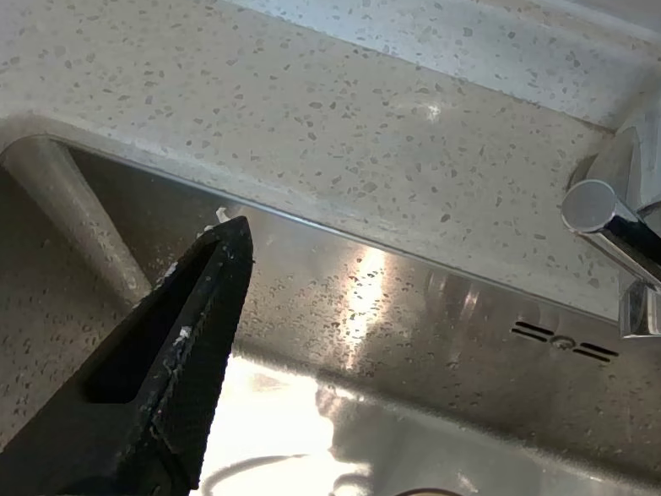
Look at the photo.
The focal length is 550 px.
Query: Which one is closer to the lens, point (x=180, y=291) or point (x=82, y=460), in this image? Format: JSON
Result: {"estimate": "point (x=82, y=460)"}
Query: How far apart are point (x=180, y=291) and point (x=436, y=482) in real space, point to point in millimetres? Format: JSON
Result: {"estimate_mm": 348}
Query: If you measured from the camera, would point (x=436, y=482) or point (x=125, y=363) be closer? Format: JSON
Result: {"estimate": "point (x=125, y=363)"}
